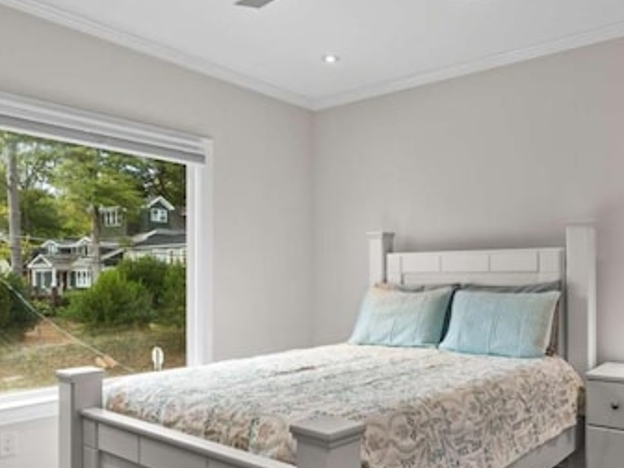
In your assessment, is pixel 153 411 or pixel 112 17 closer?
pixel 153 411

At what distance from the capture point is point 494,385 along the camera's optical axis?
2.39 meters

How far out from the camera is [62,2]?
129 inches

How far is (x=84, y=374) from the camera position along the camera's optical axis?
2462 millimetres

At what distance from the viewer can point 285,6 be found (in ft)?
10.7

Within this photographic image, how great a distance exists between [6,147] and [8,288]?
750 mm

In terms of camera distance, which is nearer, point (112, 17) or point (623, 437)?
point (623, 437)

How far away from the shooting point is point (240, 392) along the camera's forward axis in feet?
7.17

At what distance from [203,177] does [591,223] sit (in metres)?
2.50

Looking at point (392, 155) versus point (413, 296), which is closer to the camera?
point (413, 296)

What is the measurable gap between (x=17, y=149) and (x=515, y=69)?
2961mm

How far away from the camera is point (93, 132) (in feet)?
11.6

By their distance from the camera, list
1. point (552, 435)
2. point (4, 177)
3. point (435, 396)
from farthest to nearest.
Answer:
point (4, 177)
point (552, 435)
point (435, 396)

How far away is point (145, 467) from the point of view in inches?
81.8

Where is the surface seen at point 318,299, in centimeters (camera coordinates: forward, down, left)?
(480, 55, -6)

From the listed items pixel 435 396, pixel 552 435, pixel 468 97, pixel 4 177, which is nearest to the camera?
pixel 435 396

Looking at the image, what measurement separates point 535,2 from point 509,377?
194 cm

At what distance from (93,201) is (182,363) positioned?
1.18 meters

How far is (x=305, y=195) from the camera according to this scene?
4.85 metres

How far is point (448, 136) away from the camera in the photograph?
4.07m

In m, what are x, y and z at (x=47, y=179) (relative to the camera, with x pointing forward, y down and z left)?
(3.50, -0.29, 1.47)

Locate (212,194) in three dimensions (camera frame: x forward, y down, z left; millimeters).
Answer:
(4109, -258, 659)

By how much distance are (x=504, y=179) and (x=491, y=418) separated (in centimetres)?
194
